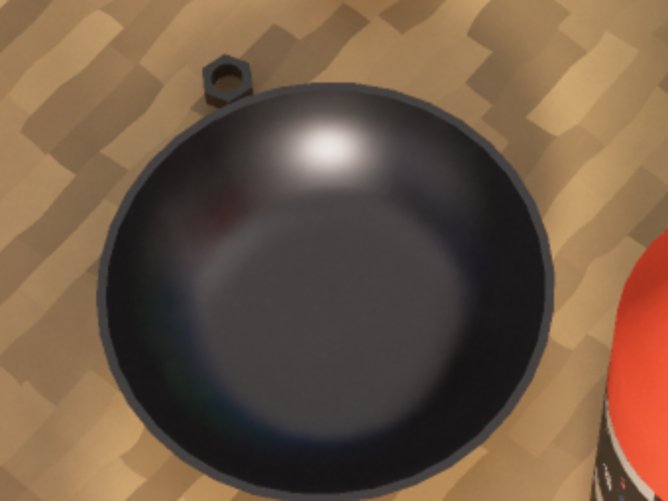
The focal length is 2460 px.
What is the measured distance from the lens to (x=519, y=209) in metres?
0.78

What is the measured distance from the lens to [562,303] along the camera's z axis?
0.80 meters

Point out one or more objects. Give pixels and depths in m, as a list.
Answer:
- bowl (325, 293): 0.797 m

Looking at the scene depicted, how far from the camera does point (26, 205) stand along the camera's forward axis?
0.82m

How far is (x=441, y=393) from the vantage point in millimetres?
777

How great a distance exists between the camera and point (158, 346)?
2.559 feet
